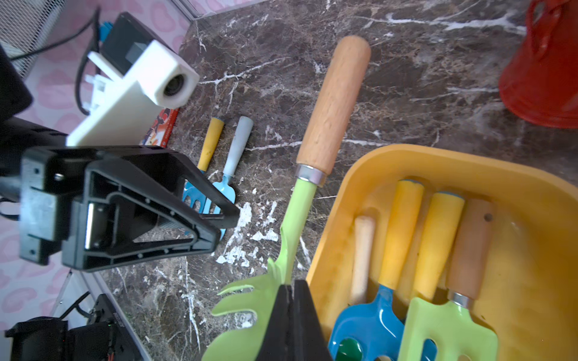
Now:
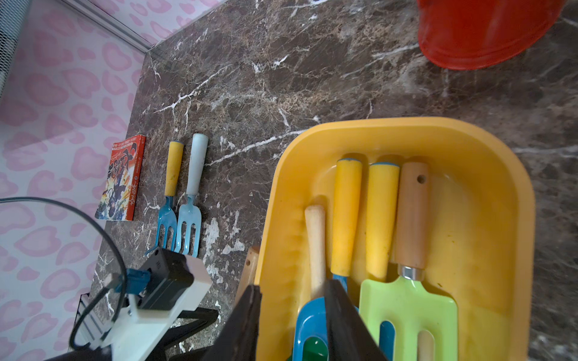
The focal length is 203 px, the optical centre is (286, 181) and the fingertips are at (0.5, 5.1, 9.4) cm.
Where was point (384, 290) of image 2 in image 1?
[431, 310]
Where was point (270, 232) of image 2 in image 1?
[330, 233]
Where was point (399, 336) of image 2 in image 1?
[439, 356]
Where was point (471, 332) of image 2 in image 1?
out of view
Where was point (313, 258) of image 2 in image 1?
[359, 265]
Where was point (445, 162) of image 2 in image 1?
[511, 206]
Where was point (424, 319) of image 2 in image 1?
[466, 345]
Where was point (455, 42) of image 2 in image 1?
[539, 98]
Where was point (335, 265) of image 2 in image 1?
[384, 277]
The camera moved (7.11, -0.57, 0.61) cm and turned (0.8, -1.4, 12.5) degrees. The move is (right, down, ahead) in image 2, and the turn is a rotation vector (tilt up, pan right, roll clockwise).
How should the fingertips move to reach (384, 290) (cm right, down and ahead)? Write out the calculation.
Match in image 1: (431, 310)
Lens distortion: small
With the camera's turn undone = (431, 310) rotated by (-0.8, 1.4, -12.5) degrees = (466, 280)
Shift in x = 466 − 384 = 82 px
Pixels from centre = 466 − 286 = 180 px
Depth = (focal length × move right − pixels from centre × move ahead) ÷ shift = (203 × 7.11 − 180 × 0.61) ÷ 82 = (1443.33 − 109.8) ÷ 82 = 1333.53 ÷ 82 = 16.3 cm
Right of the camera ≈ 7.8 cm
Down from the camera ≈ 8.3 cm
From the fingertips = (right, down, depth) − fingertips = (7.8, 8.3, 16.3) − (0.5, 5.1, 9.4) = (7.3, 3.2, 6.9) cm
Between the fingers? no
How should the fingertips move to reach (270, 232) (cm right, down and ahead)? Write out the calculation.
Match in image 1: (330, 233)
Lens distortion: small
With the camera's turn undone = (330, 233) rotated by (-0.8, 1.4, -12.5) degrees = (346, 225)
Shift in x = 346 − 270 = 76 px
Pixels from centre = 346 − 286 = 60 px
Depth = (focal length × move right − pixels from centre × move ahead) ÷ shift = (203 × 7.11 − 60 × 0.61) ÷ 76 = (1443.33 − 36.6) ÷ 76 = 1406.73 ÷ 76 = 18.5 cm
Right of the camera ≈ -1.4 cm
Down from the camera ≈ 4.4 cm
From the fingertips = (right, down, depth) − fingertips = (-1.4, 4.4, 18.5) − (0.5, 5.1, 9.4) = (-1.9, -0.7, 9.1) cm
Between the fingers? no
